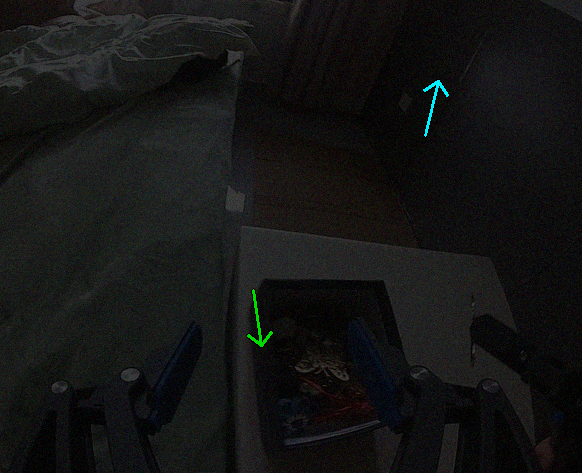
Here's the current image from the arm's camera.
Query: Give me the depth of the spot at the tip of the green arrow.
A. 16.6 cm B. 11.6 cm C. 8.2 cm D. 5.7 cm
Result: A.
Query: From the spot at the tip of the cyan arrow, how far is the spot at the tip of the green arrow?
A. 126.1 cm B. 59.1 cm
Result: A.
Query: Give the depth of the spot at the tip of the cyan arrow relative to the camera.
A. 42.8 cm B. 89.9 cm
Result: B.
